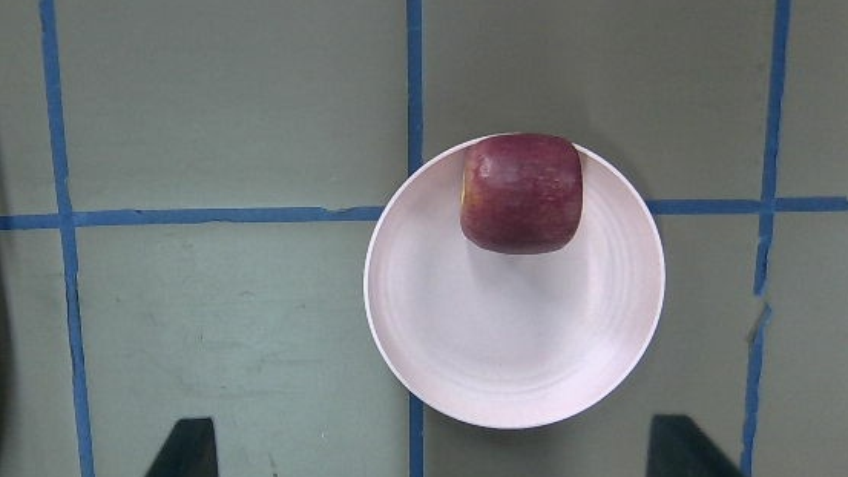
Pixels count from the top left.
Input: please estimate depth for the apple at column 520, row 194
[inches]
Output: 16.2 in from the camera.
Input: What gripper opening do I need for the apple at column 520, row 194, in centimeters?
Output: About 7.0 cm.
